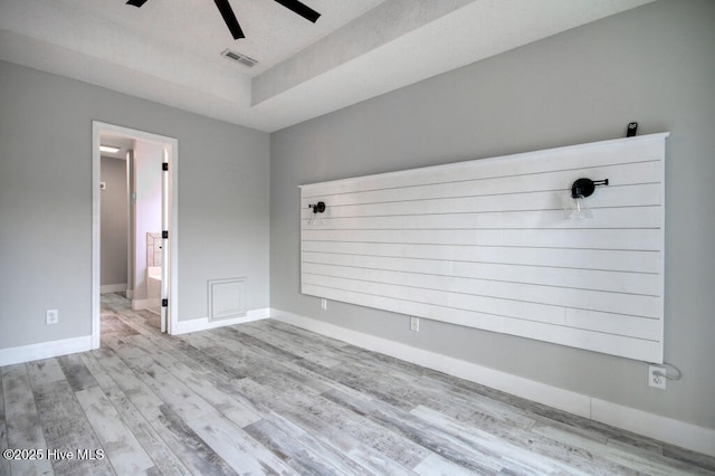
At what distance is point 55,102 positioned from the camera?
10.2 feet

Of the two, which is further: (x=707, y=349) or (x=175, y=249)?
(x=175, y=249)

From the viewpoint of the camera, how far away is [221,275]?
4309 mm

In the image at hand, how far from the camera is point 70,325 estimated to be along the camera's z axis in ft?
10.6

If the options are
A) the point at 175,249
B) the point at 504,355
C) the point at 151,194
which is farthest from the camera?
the point at 151,194

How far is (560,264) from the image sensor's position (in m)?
2.27

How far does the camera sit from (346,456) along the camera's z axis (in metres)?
1.80

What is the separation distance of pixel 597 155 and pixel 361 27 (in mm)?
1898

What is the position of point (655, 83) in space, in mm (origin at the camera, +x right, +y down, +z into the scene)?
(1723, -895, 2002)

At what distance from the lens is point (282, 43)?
3035 mm

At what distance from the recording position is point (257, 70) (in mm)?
3578

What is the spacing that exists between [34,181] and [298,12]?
2.74 meters

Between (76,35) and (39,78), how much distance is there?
748 mm

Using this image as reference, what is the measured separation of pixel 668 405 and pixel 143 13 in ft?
14.4

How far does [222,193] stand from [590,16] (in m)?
3.90

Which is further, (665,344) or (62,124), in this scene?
(62,124)

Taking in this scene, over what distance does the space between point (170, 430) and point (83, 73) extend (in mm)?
3115

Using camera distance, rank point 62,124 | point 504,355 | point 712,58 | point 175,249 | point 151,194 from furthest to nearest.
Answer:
point 151,194 > point 175,249 > point 62,124 > point 504,355 > point 712,58

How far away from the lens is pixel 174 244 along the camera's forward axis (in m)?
3.91

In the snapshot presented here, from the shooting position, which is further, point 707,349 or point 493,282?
point 493,282

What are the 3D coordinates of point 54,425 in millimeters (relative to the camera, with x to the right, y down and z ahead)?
(-1789, 1104, 2041)

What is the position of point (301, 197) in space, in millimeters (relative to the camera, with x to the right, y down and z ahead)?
(-689, -498, 4227)

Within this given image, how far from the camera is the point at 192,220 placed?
160 inches
